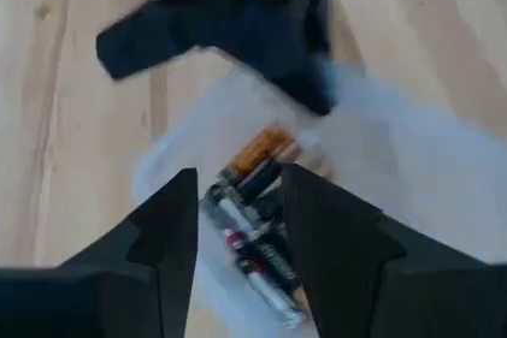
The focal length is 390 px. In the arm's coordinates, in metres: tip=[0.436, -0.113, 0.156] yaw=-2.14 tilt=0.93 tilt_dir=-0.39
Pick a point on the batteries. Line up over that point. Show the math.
Batteries: pixel (257, 220)
Where the gripper would land: (275, 272)
Error right in the image ~ -0.008 m
Error up in the image ~ 0.028 m
Image right, in the arm's axes = (cos(yaw), sin(yaw)) = (cos(-2.14), sin(-2.14)) = (-0.539, -0.842)
Image up, in the arm's axes = (-sin(yaw), cos(yaw)) = (0.842, -0.539)
Move = error right * image right + error up * image up = -0.008 * (-0.539, -0.842) + 0.028 * (0.842, -0.539) = (0.028, -0.008) m
Goal = tip + move = (0.436, -0.113) + (0.028, -0.008) = (0.464, -0.121) m
Distance to move = sqrt(0.028**2 + (-0.008)**2) = 0.029 m
Lined up before the move (within 0.02 m)? 0.029 >= 0.02, so no
